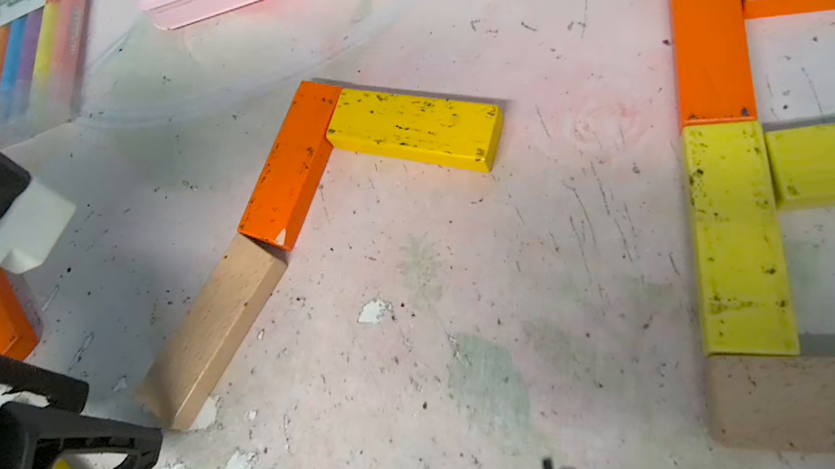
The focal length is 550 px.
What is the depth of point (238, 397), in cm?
27.3
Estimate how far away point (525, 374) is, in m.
0.23
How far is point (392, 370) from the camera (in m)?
0.25
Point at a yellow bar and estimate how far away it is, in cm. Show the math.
Location: (404, 127)
Edge pixels: (333, 114), (498, 140)
Span in the image = sqrt((498 - 333)**2 + (140 - 114)**2) = 167 px
True span ~ 9.1 cm
Distance from the camera = focal length * true span / span in the image = 550 * 9.1 / 167 = 30.0 cm
